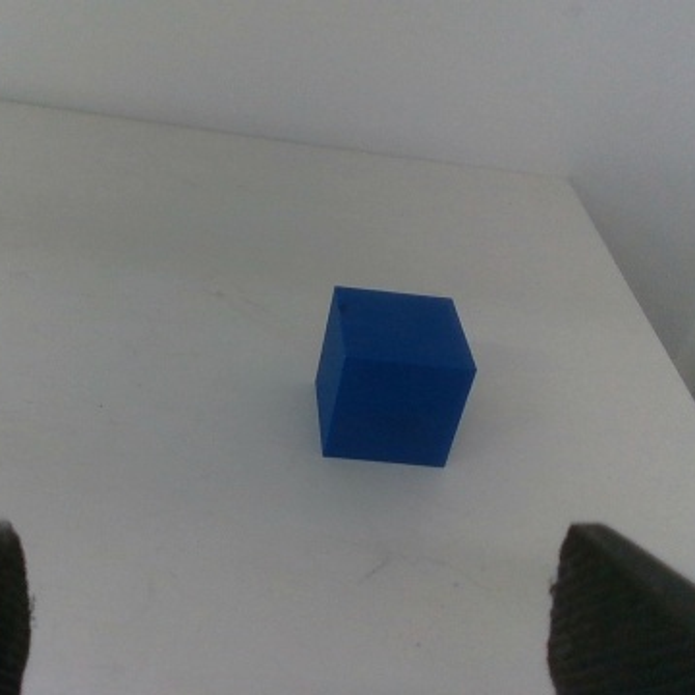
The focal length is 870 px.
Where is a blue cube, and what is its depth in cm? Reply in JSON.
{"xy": [396, 369], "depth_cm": 32.9}
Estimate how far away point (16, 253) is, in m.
0.453
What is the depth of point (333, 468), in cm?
35.6
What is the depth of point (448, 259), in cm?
51.6
